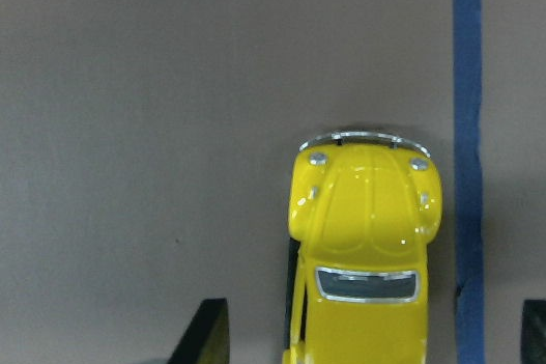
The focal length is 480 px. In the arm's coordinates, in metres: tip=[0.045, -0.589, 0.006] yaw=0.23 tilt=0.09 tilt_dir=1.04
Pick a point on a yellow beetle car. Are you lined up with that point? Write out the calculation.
Yellow beetle car: at (365, 217)
Where the gripper would land: (371, 311)
Offset right in the picture ≈ -0.003 m
Offset up in the picture ≈ 0.036 m
Picture right, in the arm's axes = (cos(yaw), sin(yaw)) = (cos(0.23), sin(0.23)) = (0.974, 0.228)
Picture up, in the arm's axes = (-sin(yaw), cos(yaw)) = (-0.228, 0.974)
Move = offset right · picture right + offset up · picture up = -0.003 · (0.974, 0.228) + 0.036 · (-0.228, 0.974) = (-0.011, 0.034) m
Goal = tip + move = (0.045, -0.589) + (-0.011, 0.034) = (0.034, -0.555) m
Distance to move = √((-0.011)² + 0.034²) = 0.036 m
Lined up (within 0.02 m)? 0.036 ≥ 0.02, so no
